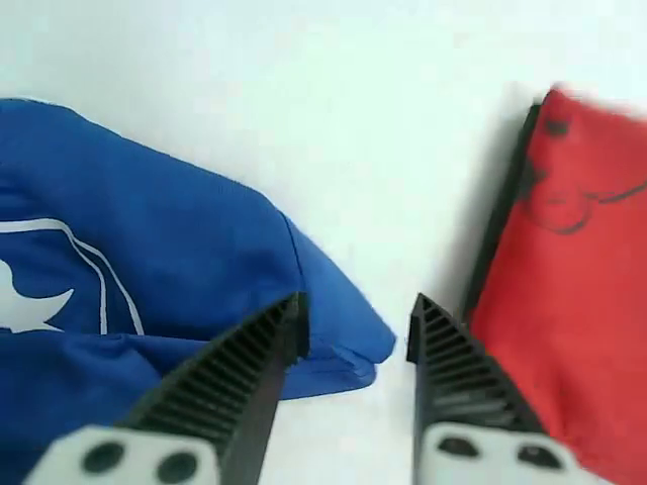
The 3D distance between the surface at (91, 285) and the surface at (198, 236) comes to 5.6 centimeters.
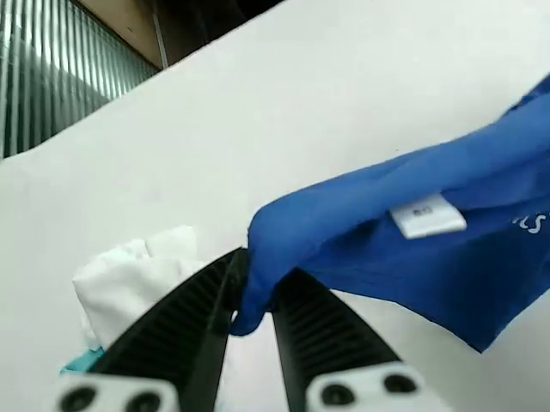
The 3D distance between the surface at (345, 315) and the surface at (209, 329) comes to 3.4 centimeters.
